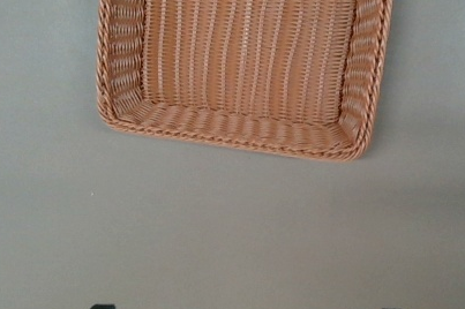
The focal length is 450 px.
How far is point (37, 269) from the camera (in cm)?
67.6
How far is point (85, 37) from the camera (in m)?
0.60
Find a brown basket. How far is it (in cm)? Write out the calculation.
Pixel: (241, 40)
Opposite edges: (99, 24), (383, 60)
Size in the image = sqrt((383 - 99)^2 + (60 - 24)^2) = 286 px
Real size: about 34.5 cm
Distance = focal length * real size / size in the image = 450 * 34.5 / 286 = 54.3 cm
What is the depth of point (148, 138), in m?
0.63
